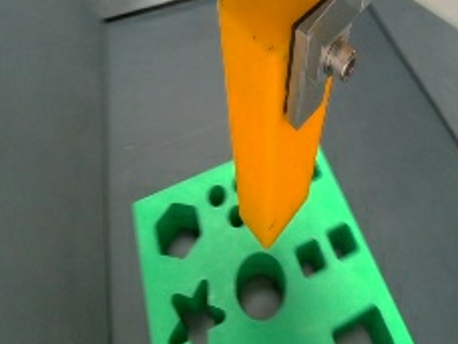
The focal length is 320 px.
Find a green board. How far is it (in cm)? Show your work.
Position in the image: (336, 322)
Opposite edges: (147, 301), (378, 269)
Apparent size = √((378 - 147)² + (301 - 269)²) = 233 px
Physical size ≈ 23.7 cm
Distance = focal length · physical size / apparent size = 320 · 23.7 / 233 = 32.5 cm
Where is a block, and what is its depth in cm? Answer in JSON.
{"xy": [274, 161], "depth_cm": 16.1}
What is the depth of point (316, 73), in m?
0.11
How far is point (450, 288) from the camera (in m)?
0.36
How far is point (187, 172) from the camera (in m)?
0.44
